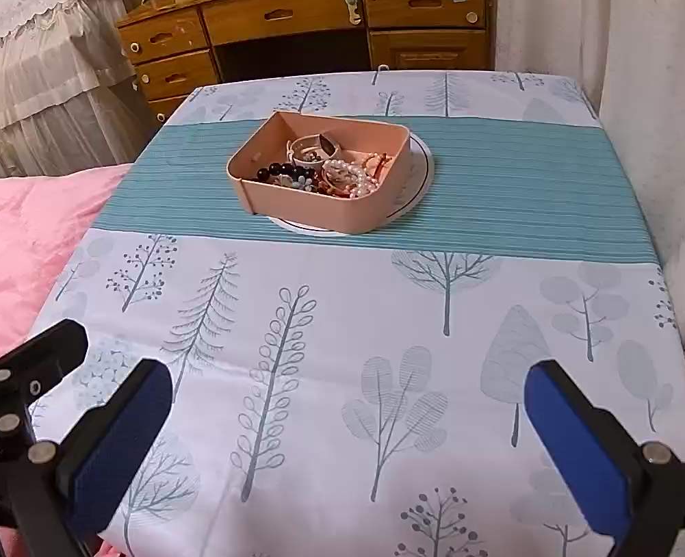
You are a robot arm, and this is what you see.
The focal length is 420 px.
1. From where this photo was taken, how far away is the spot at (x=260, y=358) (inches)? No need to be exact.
13
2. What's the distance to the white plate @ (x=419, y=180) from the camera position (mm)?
435
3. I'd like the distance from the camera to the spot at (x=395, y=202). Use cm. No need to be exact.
42
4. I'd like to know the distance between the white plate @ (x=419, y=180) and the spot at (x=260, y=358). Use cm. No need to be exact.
25
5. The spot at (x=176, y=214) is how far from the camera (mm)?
469
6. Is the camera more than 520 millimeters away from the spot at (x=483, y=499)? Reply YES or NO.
NO
